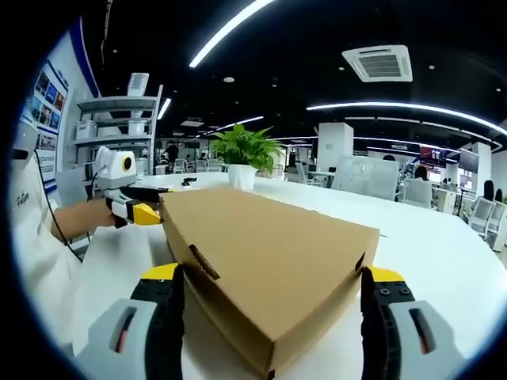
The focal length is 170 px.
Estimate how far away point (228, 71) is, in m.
2.510
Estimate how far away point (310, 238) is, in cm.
12.4
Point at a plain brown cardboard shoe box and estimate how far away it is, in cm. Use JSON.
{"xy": [272, 265], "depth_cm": 9.0}
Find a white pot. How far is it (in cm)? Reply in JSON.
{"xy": [242, 174], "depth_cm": 82.0}
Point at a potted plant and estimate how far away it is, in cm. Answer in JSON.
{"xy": [243, 150], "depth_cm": 76.4}
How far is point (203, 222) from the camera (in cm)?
14.7
